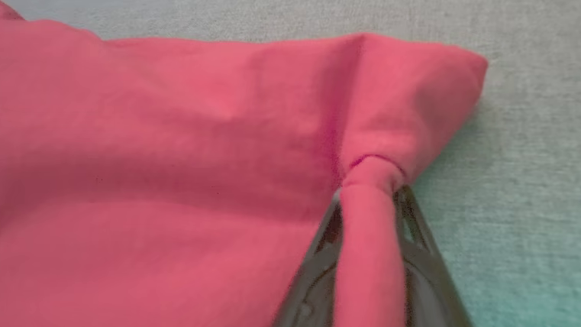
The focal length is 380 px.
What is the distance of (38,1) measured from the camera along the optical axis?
0.317m

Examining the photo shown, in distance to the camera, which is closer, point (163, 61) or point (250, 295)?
point (250, 295)

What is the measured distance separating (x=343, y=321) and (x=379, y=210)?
24 mm

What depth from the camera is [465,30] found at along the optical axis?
0.455 ft

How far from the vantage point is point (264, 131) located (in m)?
0.102

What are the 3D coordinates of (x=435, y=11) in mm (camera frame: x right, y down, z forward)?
(61, -65, 153)

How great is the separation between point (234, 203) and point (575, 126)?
3.96 inches

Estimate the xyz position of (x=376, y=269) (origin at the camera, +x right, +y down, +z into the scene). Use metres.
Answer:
(0.015, 0.019, 0.066)

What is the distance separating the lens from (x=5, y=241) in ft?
0.365

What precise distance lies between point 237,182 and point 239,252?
0.059ft

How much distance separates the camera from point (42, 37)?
132mm

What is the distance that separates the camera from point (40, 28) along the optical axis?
136 mm

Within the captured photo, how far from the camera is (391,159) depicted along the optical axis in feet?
0.287

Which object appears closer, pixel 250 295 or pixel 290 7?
pixel 250 295

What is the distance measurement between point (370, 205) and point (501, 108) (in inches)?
2.56

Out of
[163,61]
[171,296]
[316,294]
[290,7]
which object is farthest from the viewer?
[290,7]

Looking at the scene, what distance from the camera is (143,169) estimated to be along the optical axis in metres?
0.105

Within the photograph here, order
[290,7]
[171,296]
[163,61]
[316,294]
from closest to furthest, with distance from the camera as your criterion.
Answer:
1. [316,294]
2. [171,296]
3. [163,61]
4. [290,7]

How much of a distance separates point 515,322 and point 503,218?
26 millimetres

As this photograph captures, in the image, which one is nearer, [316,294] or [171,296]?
[316,294]

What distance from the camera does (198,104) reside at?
0.108 m

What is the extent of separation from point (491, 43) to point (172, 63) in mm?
111

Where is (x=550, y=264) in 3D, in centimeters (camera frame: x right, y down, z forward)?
(6.1, 2.4, 8.0)
